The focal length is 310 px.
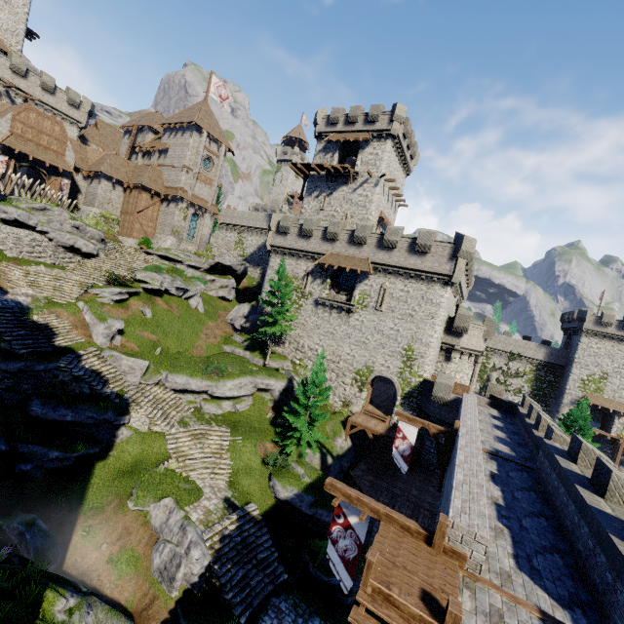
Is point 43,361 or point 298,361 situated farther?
point 298,361

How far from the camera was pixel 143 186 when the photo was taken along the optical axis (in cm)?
3775

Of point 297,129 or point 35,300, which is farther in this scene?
point 297,129

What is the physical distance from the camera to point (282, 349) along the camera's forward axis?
33.6 metres

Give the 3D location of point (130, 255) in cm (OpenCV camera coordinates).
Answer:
(-2031, -626, 3484)

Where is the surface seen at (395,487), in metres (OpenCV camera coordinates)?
(5.89, 12.44, 22.06)

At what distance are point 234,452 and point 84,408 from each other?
31.5 feet

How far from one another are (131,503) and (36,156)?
110 ft

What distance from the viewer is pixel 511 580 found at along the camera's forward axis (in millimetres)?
7914

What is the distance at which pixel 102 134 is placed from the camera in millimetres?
55094

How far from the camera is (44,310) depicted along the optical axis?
21.4 metres

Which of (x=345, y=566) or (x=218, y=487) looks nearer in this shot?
(x=345, y=566)

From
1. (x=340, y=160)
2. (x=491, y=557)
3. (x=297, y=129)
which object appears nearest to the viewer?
(x=491, y=557)

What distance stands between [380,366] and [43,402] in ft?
80.9

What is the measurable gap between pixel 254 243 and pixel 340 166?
875 inches

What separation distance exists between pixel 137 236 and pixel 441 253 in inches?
1375

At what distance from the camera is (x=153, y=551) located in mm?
14953

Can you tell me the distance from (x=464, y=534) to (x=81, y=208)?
152ft

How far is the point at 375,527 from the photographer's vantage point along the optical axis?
18781mm

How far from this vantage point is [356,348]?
3061 cm

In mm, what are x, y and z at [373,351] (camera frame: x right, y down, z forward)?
(5916, 3773, 29812)

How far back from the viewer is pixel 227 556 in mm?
15672

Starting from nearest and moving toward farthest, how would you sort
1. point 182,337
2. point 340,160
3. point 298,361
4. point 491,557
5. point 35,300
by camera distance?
point 491,557
point 35,300
point 182,337
point 298,361
point 340,160
